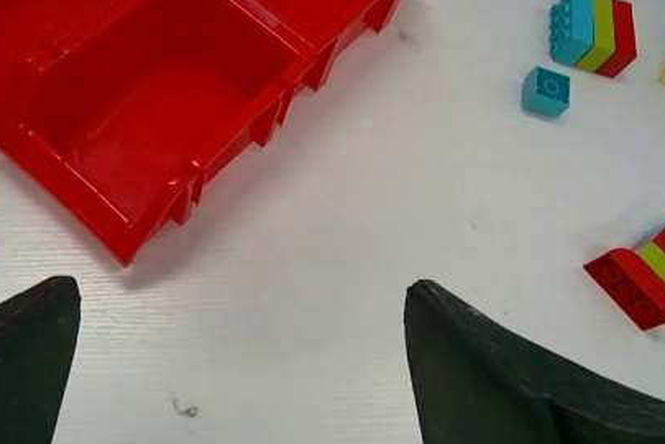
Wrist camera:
Approach-axis distance from fingertips to the red lego brick located at (619, 272), please. -> 7.0 inches
what sideways move puts the gripper in line with the red lego brick located at (619, 272)? -> 10.3 inches right
